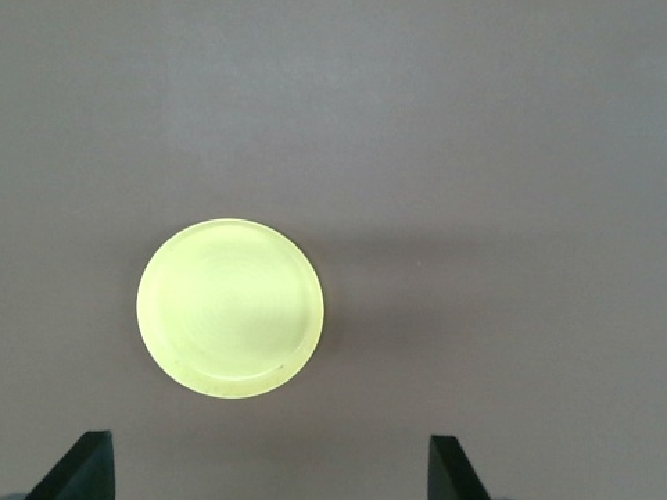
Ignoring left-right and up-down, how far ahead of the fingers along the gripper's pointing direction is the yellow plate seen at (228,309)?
About 385 mm along the axis.
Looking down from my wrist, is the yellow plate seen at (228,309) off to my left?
yep
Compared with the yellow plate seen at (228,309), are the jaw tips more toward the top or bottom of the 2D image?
The jaw tips are nearer the bottom of the 2D image than the yellow plate seen at (228,309).
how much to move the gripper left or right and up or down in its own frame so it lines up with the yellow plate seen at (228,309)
You'd move 71 mm to the left and 45 mm down.
